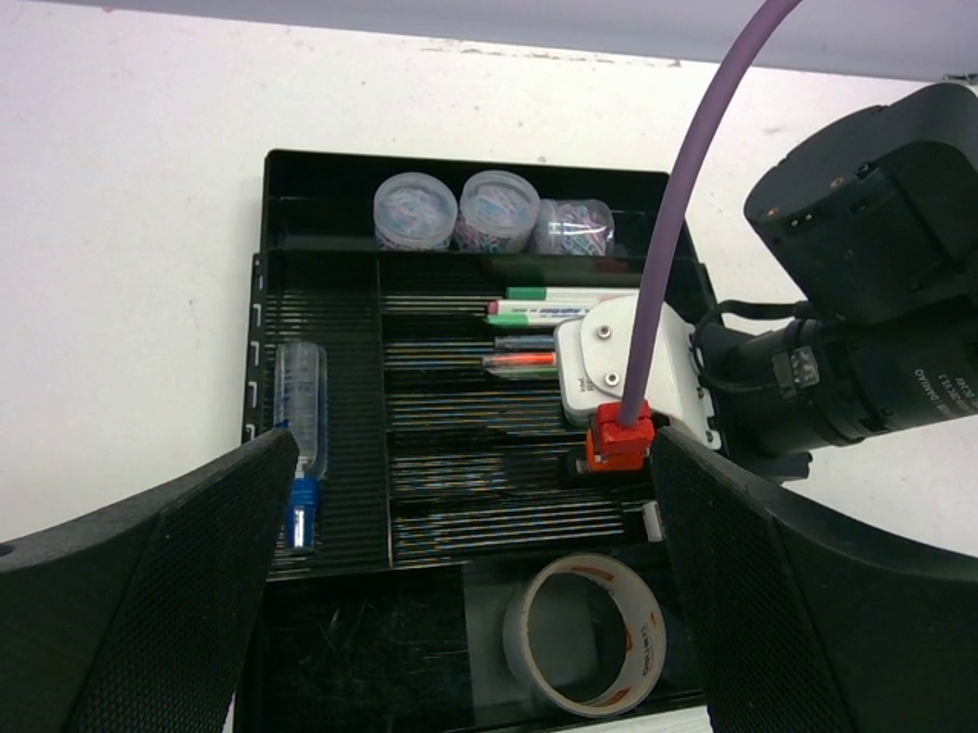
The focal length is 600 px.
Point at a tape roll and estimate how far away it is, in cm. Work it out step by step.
Position in the image: (636, 603)
Opposite edges: (522, 592), (657, 677)
Apparent size = sqrt((657 - 522)**2 + (677 - 592)**2) = 160 px
Real size ~ 8.6 cm
Depth = focal length * real size / apparent size = 600 * 8.6 / 160 = 32.2 cm
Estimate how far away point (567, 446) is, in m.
0.42
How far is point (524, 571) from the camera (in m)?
0.38
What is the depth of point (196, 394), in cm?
38.8
